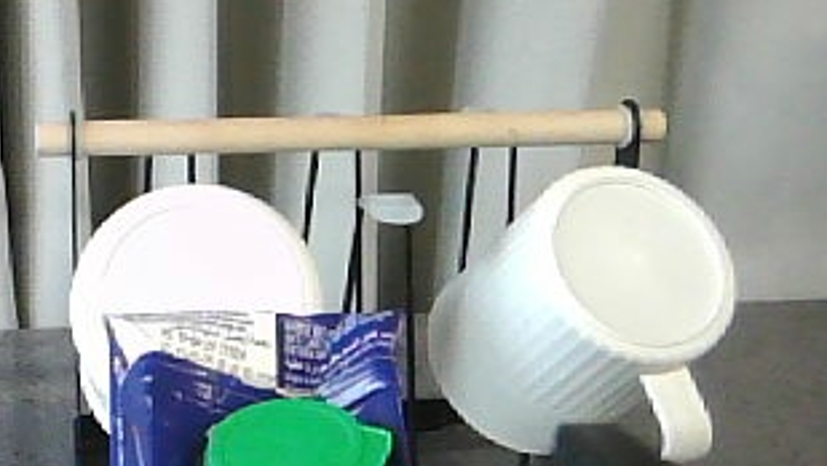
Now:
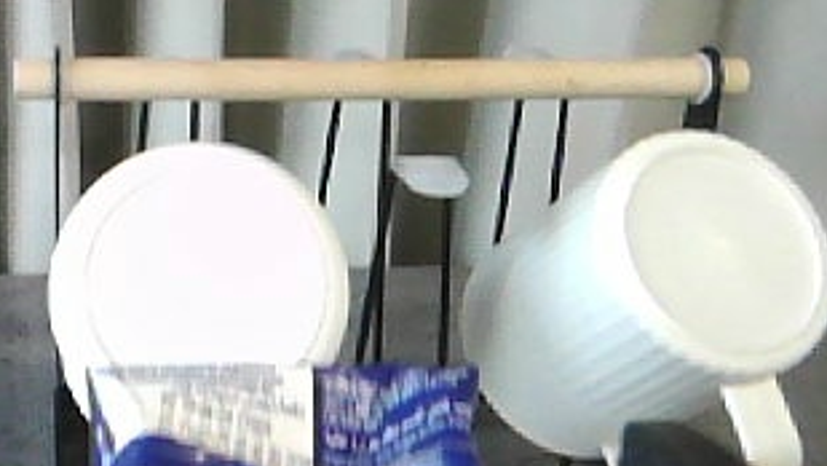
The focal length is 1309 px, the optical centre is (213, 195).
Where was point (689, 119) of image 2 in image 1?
[616, 161]
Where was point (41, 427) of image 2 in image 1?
[63, 452]
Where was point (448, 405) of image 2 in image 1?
[376, 333]
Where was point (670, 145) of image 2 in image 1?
[591, 178]
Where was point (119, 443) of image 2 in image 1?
[130, 361]
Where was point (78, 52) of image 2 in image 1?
[90, 116]
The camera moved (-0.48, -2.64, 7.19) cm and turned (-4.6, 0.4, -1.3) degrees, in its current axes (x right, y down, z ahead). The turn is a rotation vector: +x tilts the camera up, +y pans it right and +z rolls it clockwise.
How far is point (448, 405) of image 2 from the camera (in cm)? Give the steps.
In image 1: (376, 333)
Lens distortion: small
Corrected for the turn = (376, 333) rotated by (4.6, -0.4, 1.3) degrees = (364, 231)
Disparity in y = 231 - 405 = -174 px
Pixels from centre = 231 - 195 = 36 px
Depth = (focal length * move down - pixels from centre * move ahead) / disparity = (1309 * (-2.64) - 36 * 7.19) / (-174) = (-3455.76 - 258.84) / (-174) = -3714.6 / (-174) = 21.3 cm
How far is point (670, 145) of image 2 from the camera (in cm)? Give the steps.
In image 1: (591, 178)
Lens distortion: small
Corrected for the turn = (591, 178) rotated by (4.6, -0.4, 1.3) degrees = (584, 81)
Disparity in x = 584 - 670 = -86 px
Pixels from centre = 584 - 213 = 371 px
Depth = (focal length * move right - pixels from centre * move ahead) / disparity = (1309 * (-0.48) - 371 * 7.19) / (-86) = (-628.32 - 2667.49) / (-86) = -3295.81 / (-86) = 38.3 cm
